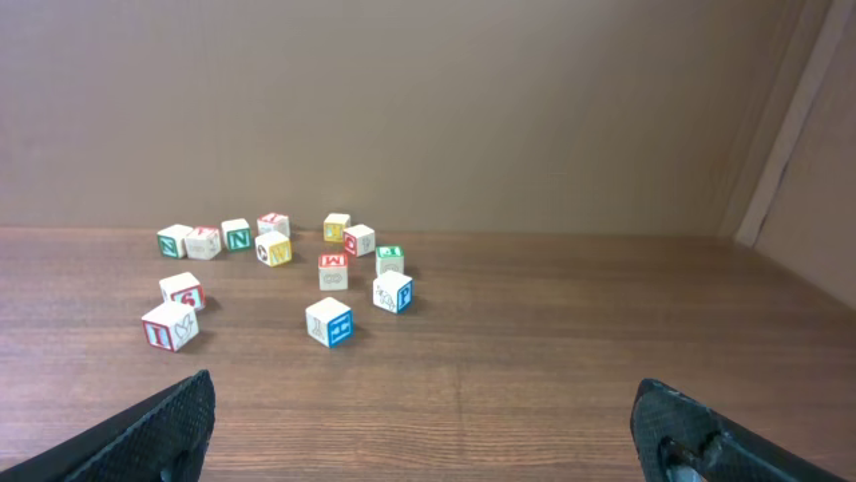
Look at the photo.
<question>How far do the fingertips need to slide left or right to match up with the red-edged block at 328,260? Give it in inches. Roughly is fine. Count right as positive.</question>
<answer>-4</answer>
<question>If the end effector travels 20in straight along where it's pointed, does it stop short of the red-edged block at 328,260? (Y/N)</question>
<answer>N.</answer>
